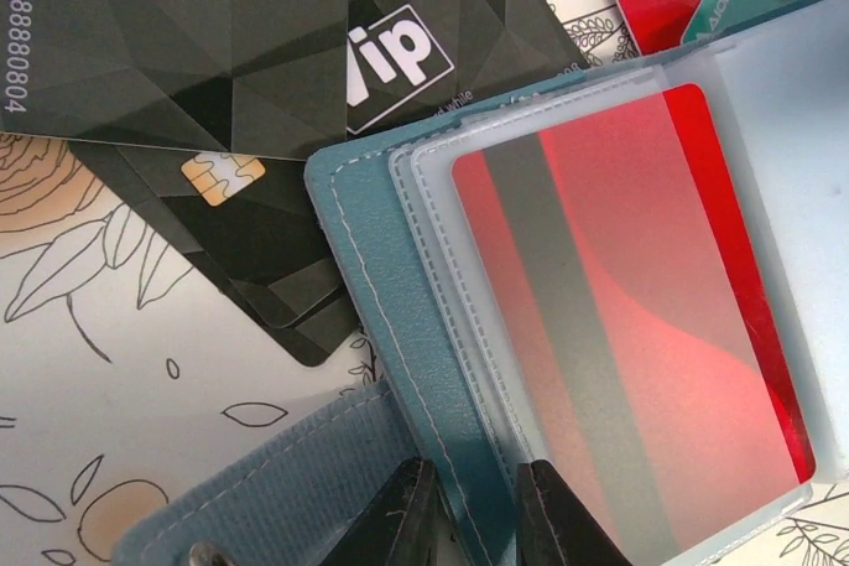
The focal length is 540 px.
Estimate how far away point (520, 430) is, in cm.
9.5
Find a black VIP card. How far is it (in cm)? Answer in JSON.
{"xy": [213, 74], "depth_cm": 9.0}
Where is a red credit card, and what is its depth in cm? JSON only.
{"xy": [599, 198], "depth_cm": 9.8}
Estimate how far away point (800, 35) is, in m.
0.105
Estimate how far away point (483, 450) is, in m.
0.095
